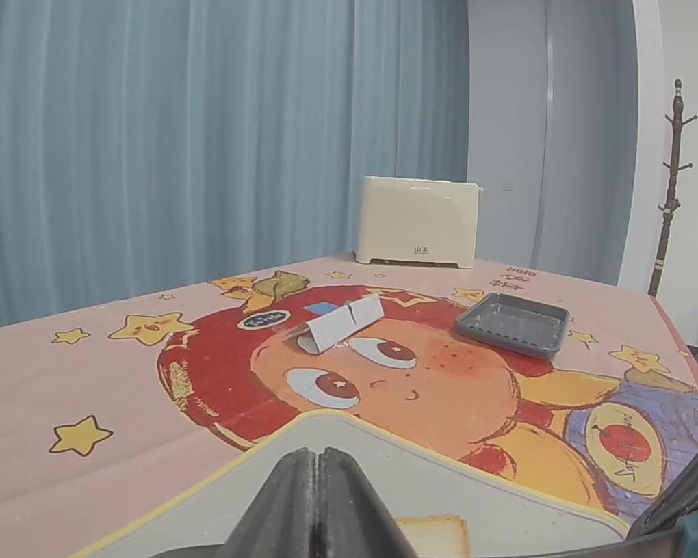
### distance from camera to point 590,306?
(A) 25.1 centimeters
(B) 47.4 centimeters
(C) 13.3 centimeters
B

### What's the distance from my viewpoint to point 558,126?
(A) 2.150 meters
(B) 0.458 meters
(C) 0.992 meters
A

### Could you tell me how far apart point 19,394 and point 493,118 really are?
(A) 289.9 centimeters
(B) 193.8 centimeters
A

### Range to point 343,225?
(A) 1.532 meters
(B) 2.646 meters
A

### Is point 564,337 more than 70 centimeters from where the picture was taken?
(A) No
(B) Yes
A

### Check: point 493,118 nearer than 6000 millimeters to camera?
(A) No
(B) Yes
B

